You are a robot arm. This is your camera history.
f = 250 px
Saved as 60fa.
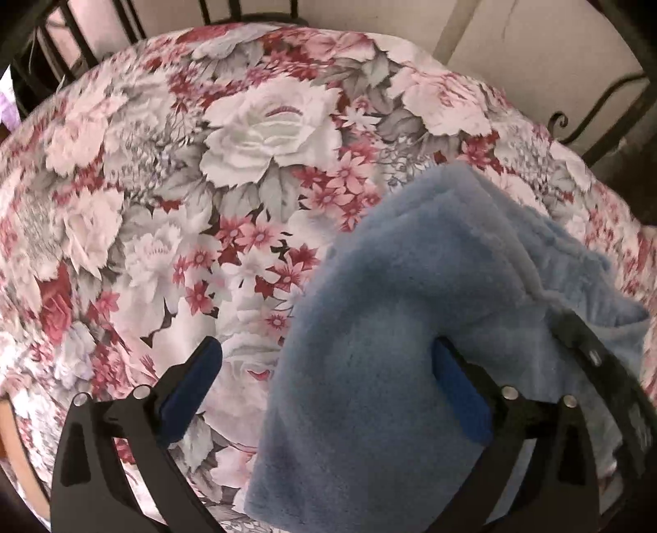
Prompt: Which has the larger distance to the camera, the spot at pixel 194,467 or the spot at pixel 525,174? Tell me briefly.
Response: The spot at pixel 525,174, I'd say.

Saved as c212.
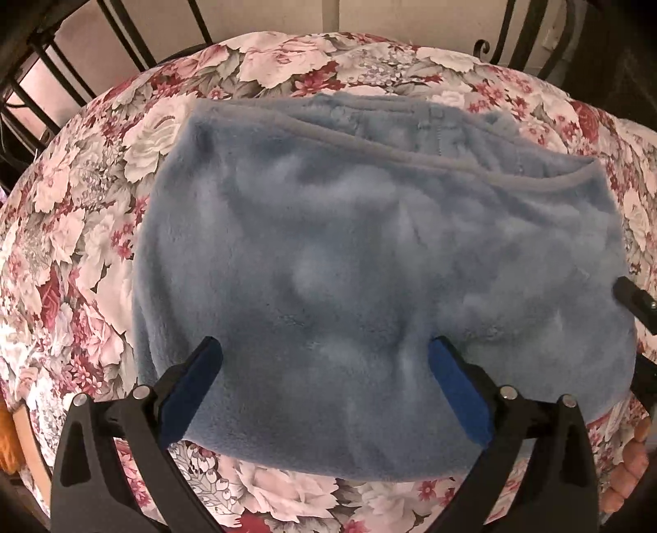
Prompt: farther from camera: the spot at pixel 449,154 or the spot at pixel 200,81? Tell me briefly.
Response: The spot at pixel 200,81 is further.

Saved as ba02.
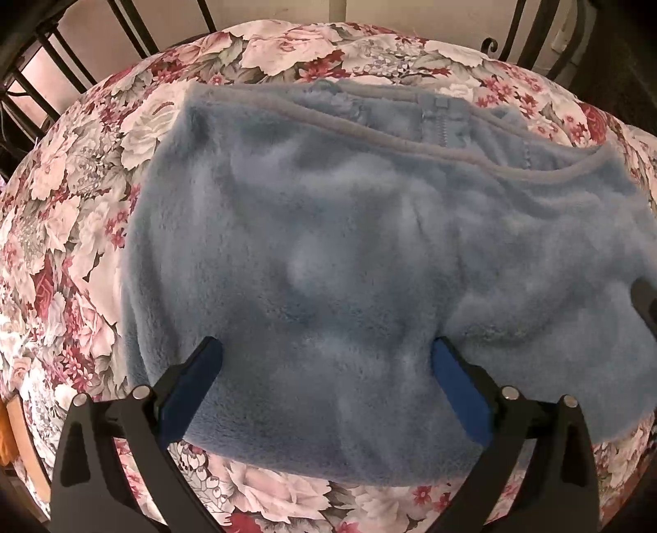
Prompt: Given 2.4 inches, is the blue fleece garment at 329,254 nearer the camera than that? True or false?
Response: False.

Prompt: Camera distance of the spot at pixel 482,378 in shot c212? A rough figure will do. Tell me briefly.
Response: Approximately 3 inches.

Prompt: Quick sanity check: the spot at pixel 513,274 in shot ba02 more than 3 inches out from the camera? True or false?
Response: True.

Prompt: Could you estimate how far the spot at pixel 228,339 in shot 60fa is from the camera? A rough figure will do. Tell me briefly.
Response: Its depth is about 5 inches.

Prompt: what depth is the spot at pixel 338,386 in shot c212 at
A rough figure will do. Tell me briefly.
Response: The depth is 4 inches.

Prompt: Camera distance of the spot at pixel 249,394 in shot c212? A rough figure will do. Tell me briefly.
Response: The depth is 4 inches.

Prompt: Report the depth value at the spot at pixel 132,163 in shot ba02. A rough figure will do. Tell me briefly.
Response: Roughly 6 inches.

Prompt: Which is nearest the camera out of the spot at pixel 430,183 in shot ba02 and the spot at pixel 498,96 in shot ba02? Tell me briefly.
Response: It looks like the spot at pixel 430,183 in shot ba02 is nearer.

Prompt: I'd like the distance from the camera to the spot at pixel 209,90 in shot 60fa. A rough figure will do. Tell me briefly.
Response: Approximately 5 inches.

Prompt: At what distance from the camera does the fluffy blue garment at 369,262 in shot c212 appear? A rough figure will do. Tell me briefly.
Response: About 4 inches from the camera.

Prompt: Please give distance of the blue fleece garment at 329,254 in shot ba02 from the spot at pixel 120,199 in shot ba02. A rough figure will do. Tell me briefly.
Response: The distance is about 8 inches.

